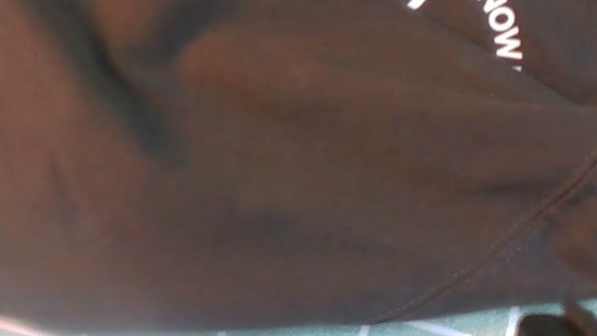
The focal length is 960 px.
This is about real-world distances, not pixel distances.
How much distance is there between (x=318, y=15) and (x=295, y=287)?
3.84 inches

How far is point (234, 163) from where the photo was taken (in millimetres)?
338

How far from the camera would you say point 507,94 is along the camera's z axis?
0.330m

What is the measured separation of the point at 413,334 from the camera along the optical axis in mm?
328

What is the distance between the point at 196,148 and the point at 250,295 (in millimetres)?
55

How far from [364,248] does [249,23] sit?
3.59 inches

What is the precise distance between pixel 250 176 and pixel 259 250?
26 millimetres

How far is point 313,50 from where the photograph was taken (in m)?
0.343

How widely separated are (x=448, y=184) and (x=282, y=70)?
2.81 inches

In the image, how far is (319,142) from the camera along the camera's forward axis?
1.103 ft

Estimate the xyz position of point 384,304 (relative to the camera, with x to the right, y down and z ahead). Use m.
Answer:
(0.029, 0.046, 0.326)

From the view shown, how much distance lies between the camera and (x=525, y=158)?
1.066 ft

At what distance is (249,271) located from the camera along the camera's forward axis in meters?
0.333

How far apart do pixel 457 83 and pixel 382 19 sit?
0.035 metres

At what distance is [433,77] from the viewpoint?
0.335 m

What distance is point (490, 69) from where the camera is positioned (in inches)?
13.11

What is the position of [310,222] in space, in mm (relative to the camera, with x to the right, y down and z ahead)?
(4, 19, 332)

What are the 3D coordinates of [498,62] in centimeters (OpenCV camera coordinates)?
(6.9, -3.7, 33.3)
